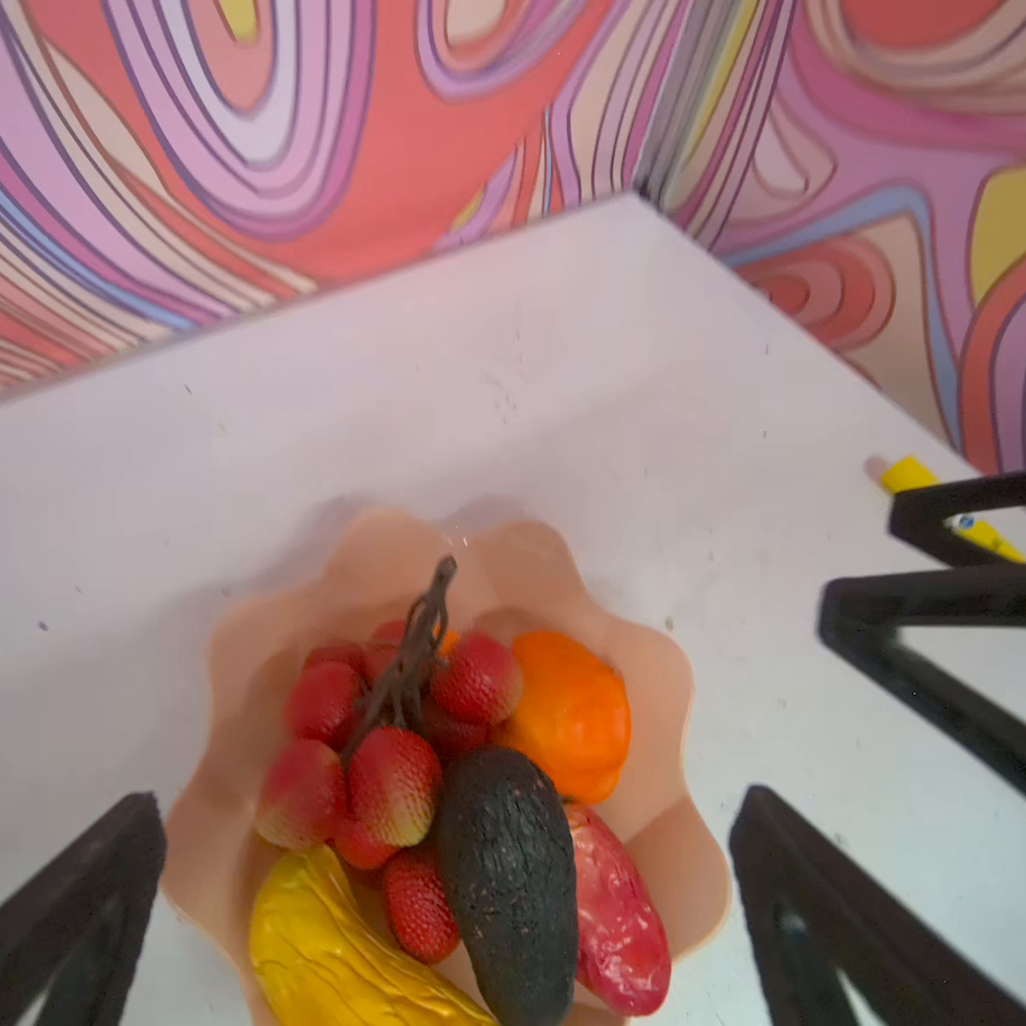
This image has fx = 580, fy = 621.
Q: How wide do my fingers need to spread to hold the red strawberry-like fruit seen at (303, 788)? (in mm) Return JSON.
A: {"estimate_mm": 33}
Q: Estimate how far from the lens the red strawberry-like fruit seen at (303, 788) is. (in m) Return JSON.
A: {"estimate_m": 0.215}
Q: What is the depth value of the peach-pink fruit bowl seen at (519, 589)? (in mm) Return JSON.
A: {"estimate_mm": 340}
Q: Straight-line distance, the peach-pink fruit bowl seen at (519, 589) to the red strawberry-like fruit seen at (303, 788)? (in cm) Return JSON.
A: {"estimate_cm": 16.8}
